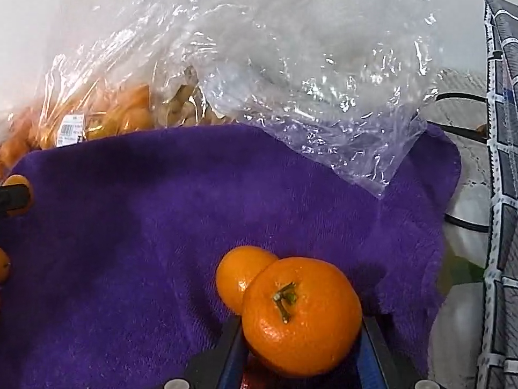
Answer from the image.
Edge to edge, the mandarin at pixel 302,306 spans four centimetres.
Measured from the camera, the farther of the mandarin at pixel 302,306 and the purple towel at pixel 108,296 is the purple towel.
The straight-line distance between the mandarin at pixel 302,306 and the purple towel at pixel 108,296 is thirteen centimetres.
